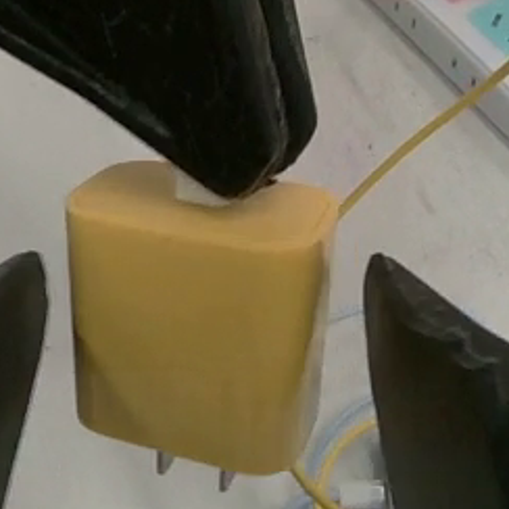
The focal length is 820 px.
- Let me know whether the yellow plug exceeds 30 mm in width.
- Yes
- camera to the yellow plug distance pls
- 127 mm
